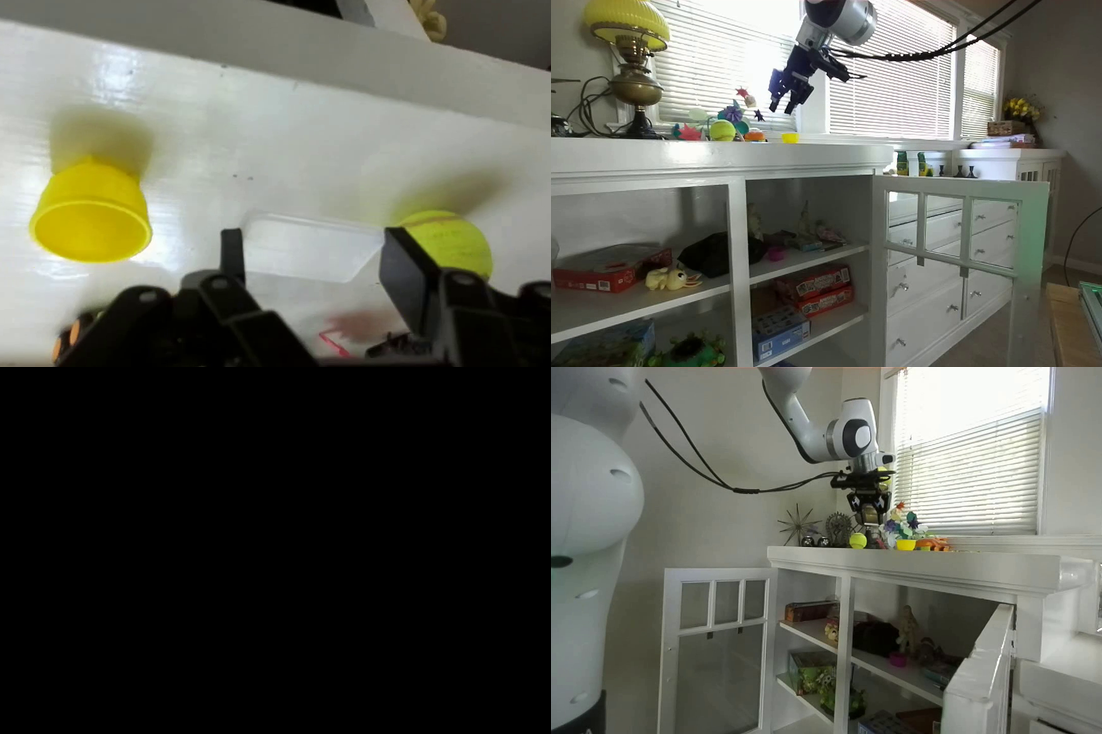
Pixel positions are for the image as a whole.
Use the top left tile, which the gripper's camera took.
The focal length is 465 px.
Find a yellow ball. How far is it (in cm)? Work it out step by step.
Pixel: (446, 242)
Opposite edges: (422, 211), (488, 277)
Apparent size = √((488 - 422)² + (277 - 211)²) = 93 px
Real size ≈ 5.4 cm
Depth = focal length · real size / apparent size = 465 · 5.4 / 93 = 27.0 cm
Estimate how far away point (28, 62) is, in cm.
18.8
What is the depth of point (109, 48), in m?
0.187
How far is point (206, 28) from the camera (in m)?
0.209
